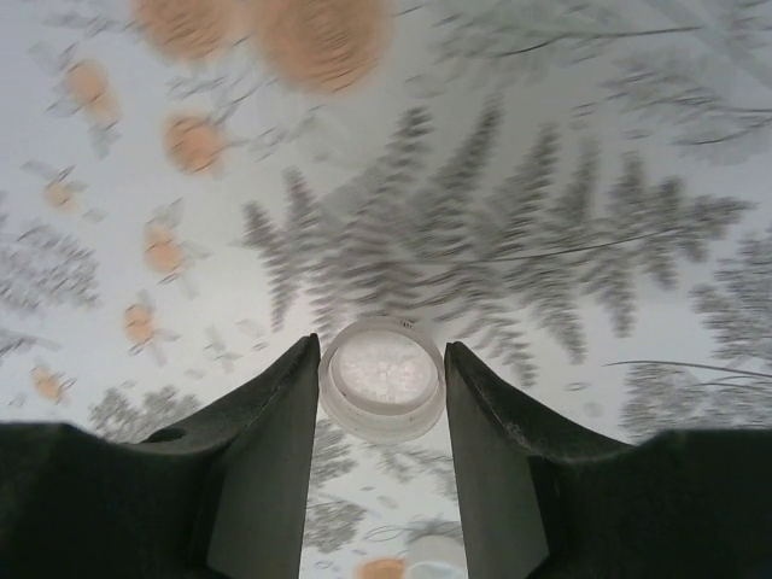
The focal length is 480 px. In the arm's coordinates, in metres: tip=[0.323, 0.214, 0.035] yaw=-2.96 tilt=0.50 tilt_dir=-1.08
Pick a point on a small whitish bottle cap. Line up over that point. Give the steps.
Small whitish bottle cap: at (381, 376)
Spot straight below the gripper: (387, 336)
Offset right in the image: about -0.002 m
Offset up in the image: about -0.015 m
Image right, in the arm's axes = (cos(yaw), sin(yaw)) = (cos(-2.96), sin(-2.96)) = (-0.984, -0.181)
Image up, in the arm's axes = (-sin(yaw), cos(yaw)) = (0.181, -0.984)
Move = offset right * image right + offset up * image up = -0.002 * (-0.984, -0.181) + (-0.015) * (0.181, -0.984) = (-0.001, 0.015) m
Goal = tip + move = (0.323, 0.214) + (-0.001, 0.015) = (0.322, 0.229) m
Distance to move = sqrt((-0.001)^2 + 0.015^2) = 0.015 m
Lined up before the move (within 0.02 m)? 0.015 < 0.02, so yes
